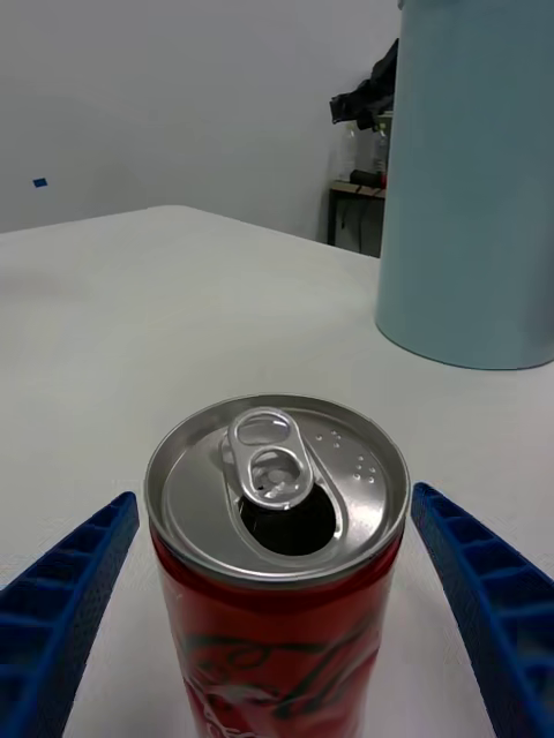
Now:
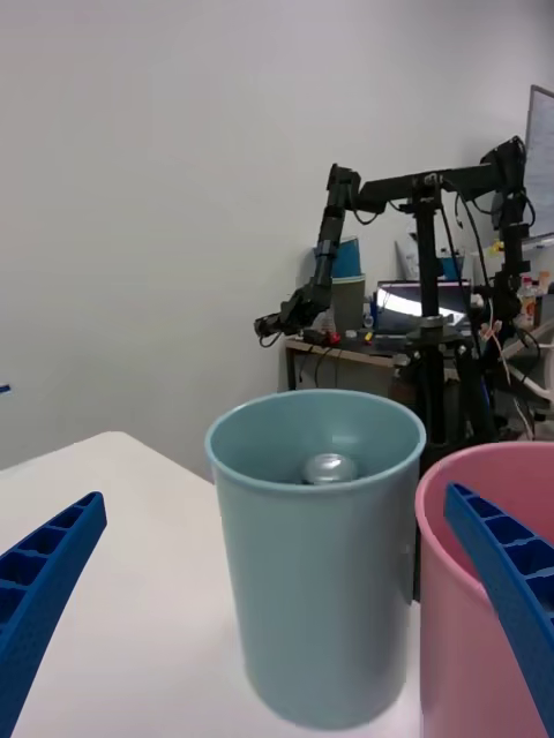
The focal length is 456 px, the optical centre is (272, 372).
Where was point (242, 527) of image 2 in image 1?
[465, 71]
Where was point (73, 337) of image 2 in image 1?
[112, 133]
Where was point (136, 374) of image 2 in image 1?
[177, 190]
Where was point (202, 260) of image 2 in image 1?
[253, 64]
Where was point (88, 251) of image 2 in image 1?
[130, 26]
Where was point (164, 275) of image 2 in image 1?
[211, 75]
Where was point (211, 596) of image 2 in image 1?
[327, 295]
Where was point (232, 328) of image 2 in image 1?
[278, 155]
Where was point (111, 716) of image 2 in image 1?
[247, 354]
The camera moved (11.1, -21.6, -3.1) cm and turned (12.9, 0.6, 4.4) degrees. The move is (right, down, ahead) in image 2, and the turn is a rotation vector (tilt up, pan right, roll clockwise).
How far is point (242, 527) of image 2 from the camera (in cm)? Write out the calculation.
In image 1: (465, 71)
Lens distortion: too large to triangulate
Estimated depth ≈ 30.5 cm
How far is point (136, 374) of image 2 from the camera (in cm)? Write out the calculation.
In image 1: (177, 190)
Lens distortion: small
With the camera's turn undone = (177, 190) rotated by (-12.9, -0.6, -4.4) degrees = (169, 308)
Parallax in y = 308 - 374 = -66 px
Pixels from centre = 308 - 372 = -64 px
Depth = (focal length * move down - pixels from centre * move ahead) / parallax = (456 * (-21.6) - (-64) * (-3.1)) / (-66) = (-9849.6 - 198.4) / (-66) = -10048 / (-66) = 152.2 cm
